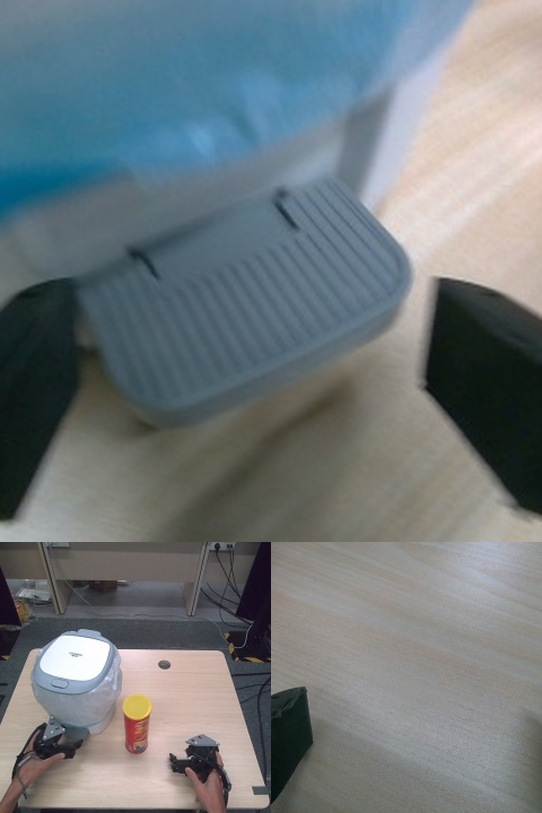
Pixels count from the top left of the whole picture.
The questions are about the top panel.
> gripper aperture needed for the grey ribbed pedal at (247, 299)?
about 6.0 centimeters
